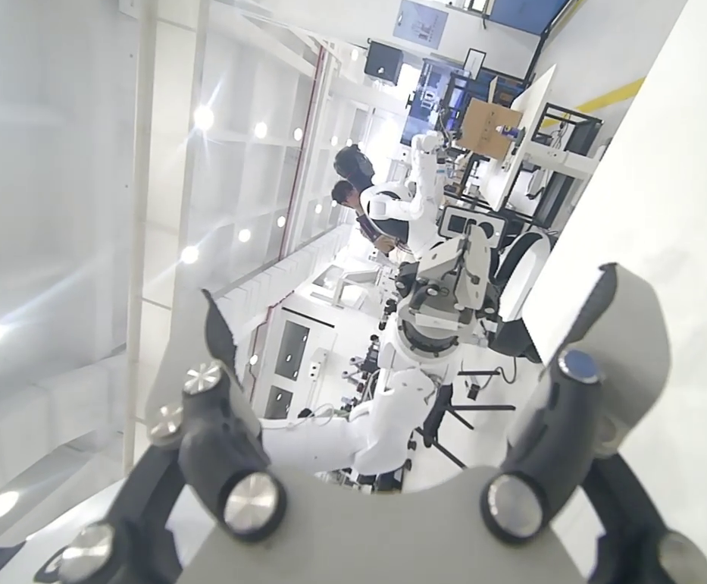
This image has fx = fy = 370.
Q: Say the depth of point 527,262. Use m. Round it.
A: 1.61 m
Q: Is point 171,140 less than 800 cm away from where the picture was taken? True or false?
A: true
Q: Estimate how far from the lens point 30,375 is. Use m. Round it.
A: 3.23 m
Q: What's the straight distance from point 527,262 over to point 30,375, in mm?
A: 3993 mm
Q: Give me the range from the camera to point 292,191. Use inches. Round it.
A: 230 in
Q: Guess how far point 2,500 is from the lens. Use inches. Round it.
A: 141 in
